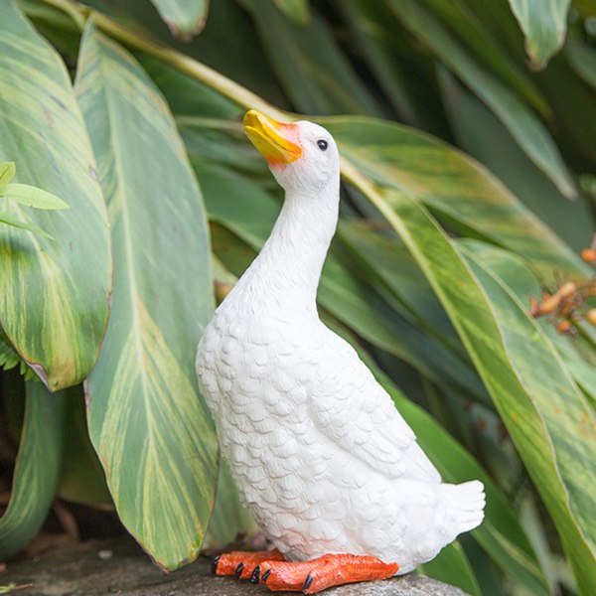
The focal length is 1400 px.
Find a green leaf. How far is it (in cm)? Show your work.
Position in the image: (151, 310)
Endpoints: (115, 44), (171, 568)
Size in the image = sqrt((171 - 115)^2 + (568 - 44)^2) = 527 px
True size: about 35.0 cm
Distance = focal length * true size / size in the image = 1400 * 35.0 / 527 = 93.0 cm
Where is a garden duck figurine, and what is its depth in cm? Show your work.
Position in the image: (316, 404)
Endpoints: (252, 110), (356, 579)
Size in the image = sqrt((356 - 252)^2 + (579 - 110)^2) = 480 px
True size: about 29.1 cm
Distance = focal length * true size / size in the image = 1400 * 29.1 / 480 = 84.9 cm
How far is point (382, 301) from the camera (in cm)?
121.2
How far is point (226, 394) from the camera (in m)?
0.840
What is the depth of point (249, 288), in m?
0.855
